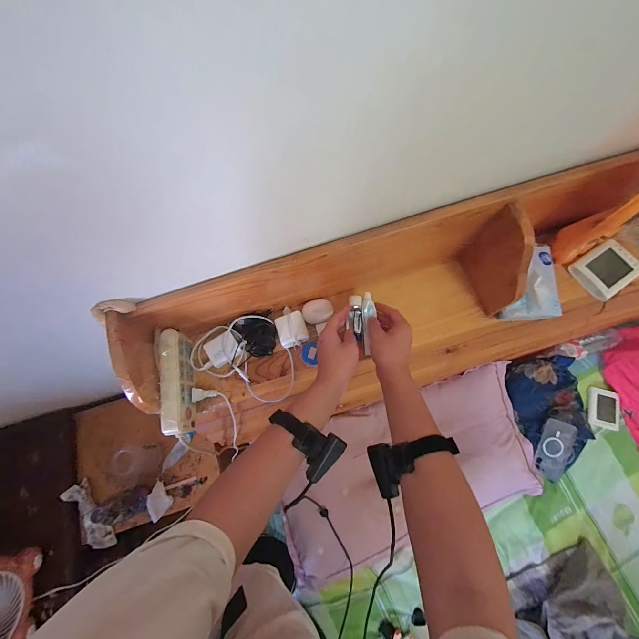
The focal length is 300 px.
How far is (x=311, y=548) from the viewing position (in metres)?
0.78

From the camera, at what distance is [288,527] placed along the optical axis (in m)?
0.82

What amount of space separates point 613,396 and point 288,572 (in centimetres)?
107.1

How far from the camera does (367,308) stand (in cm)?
56.3

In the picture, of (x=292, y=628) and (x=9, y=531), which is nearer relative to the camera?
(x=292, y=628)

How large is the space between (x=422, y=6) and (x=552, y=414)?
1019 mm

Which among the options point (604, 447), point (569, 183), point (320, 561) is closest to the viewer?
point (569, 183)

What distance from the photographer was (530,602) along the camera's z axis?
0.77m

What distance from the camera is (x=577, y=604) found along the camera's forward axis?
73.0 cm

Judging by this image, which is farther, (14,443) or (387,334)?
(14,443)

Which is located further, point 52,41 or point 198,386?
point 198,386

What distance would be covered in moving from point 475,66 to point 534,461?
0.97 metres

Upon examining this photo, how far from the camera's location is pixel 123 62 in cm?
35.8

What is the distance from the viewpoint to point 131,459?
0.79 meters

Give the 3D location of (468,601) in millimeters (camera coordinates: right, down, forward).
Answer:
(142, 269, 287)

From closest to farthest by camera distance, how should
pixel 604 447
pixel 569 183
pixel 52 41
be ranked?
pixel 52 41, pixel 569 183, pixel 604 447

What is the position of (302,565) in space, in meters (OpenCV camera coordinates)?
(-0.045, 0.636, 0.780)

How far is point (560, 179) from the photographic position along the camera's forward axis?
0.45 meters

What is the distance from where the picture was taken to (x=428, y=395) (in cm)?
84.8

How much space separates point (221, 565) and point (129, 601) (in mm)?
85

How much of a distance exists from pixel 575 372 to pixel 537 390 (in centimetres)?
17.0

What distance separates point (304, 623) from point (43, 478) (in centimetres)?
80.5

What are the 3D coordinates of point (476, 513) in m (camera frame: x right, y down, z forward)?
(0.172, 0.213, 0.331)
